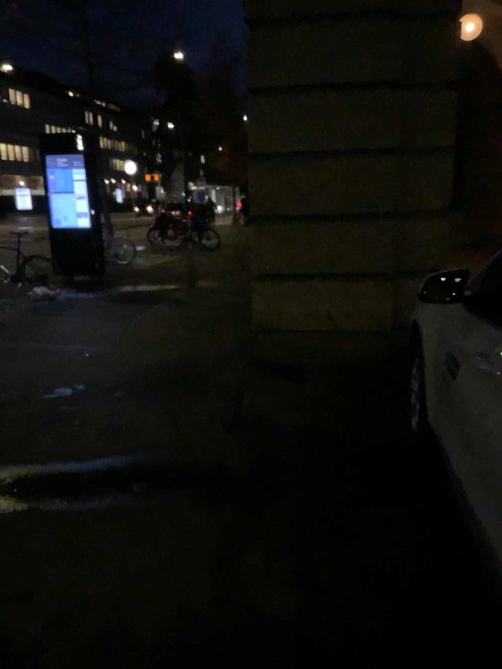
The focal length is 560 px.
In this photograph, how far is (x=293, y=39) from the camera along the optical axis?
4.43m

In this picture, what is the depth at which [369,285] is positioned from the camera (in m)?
4.86

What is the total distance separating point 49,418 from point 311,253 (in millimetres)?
2506

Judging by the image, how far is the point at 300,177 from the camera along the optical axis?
15.4 feet

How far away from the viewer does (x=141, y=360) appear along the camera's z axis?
16.4 feet

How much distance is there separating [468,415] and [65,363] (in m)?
3.74

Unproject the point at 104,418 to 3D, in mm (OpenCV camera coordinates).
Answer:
(-974, 610, 3756)

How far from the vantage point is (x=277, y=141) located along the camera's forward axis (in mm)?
4629

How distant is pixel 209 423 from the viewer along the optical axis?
372 cm

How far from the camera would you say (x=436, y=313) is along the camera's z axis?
2.50 metres

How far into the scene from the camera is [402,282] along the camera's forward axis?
484 cm

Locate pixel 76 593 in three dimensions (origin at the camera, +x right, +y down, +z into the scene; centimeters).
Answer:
(-65, 99, 209)

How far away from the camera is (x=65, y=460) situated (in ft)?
10.4

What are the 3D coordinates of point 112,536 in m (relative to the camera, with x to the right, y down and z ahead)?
(-0.60, 0.91, 2.45)
